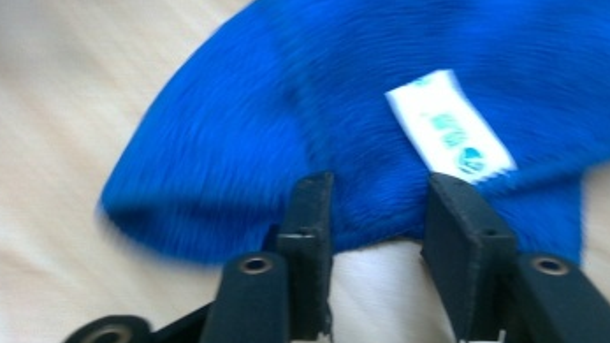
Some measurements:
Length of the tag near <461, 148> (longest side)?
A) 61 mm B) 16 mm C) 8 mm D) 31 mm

D)

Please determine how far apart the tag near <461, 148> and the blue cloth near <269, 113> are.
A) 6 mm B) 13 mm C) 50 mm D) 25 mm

C)

